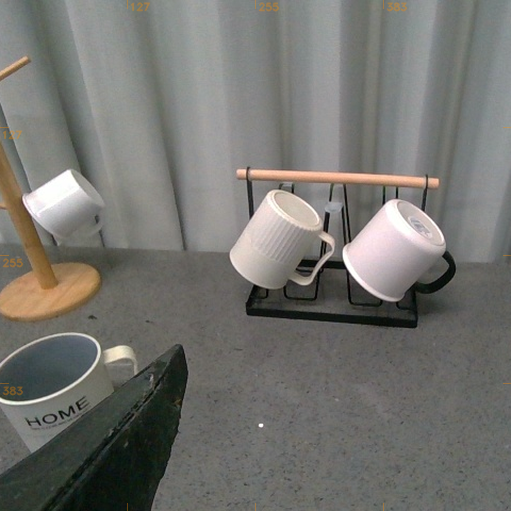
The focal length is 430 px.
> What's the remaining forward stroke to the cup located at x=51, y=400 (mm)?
Roughly 149 mm.
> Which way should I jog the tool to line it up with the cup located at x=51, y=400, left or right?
For the cup located at x=51, y=400, it's left.
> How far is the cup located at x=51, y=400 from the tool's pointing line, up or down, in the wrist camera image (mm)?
Target offset 186 mm down.
